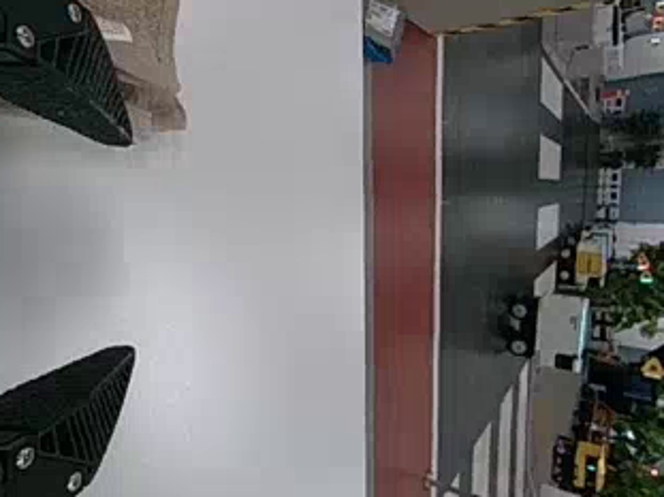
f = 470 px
Determine whether the surface at (385,141) or the surface at (662,444) is closer to the camera.
(1) the surface at (662,444)
(2) the surface at (385,141)
2
which one closer to camera, the surface at (336,329) or the surface at (376,423)?
(1) the surface at (376,423)
(2) the surface at (336,329)
2
between the surface at (453,289) and the surface at (406,129) which is further from camera
(1) the surface at (453,289)
(2) the surface at (406,129)
1
For this image, determine the depth of the surface at (639,399).
(1) 11.86m
(2) 6.88m
1
How far do you reckon the surface at (406,129) is from the surface at (376,423)?
(1) 3.33m
(2) 1.56m
2
